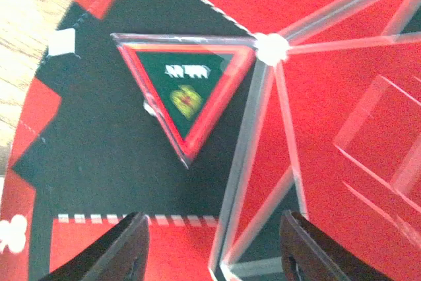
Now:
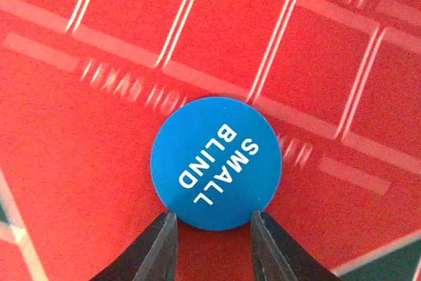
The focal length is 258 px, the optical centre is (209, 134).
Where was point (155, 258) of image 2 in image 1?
on the gripper
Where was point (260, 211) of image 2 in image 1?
on the gripper
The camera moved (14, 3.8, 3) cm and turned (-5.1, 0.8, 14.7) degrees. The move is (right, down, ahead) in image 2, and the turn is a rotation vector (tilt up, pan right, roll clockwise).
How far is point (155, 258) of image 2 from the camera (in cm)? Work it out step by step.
Same point in image 1: it moves with the camera, so can't triangulate
Depth: about 6.4 cm
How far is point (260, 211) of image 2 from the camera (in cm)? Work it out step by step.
Same point in image 1: it moves with the camera, so can't triangulate
Depth: about 9.1 cm
